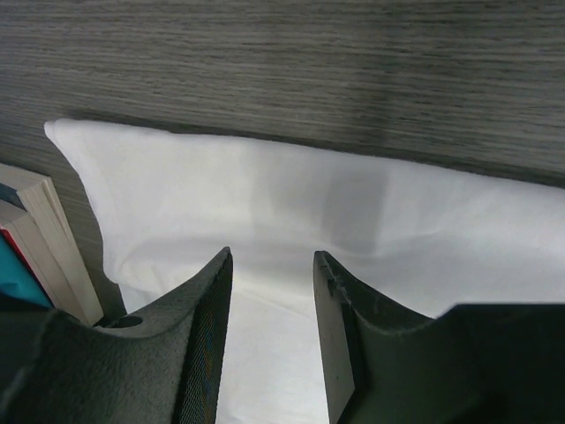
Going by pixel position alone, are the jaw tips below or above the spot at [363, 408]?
above
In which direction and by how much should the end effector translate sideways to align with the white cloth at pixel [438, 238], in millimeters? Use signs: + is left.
-67
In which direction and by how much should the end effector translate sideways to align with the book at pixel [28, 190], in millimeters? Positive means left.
+166
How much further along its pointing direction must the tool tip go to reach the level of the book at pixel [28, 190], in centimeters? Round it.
8
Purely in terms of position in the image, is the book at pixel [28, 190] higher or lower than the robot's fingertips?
higher
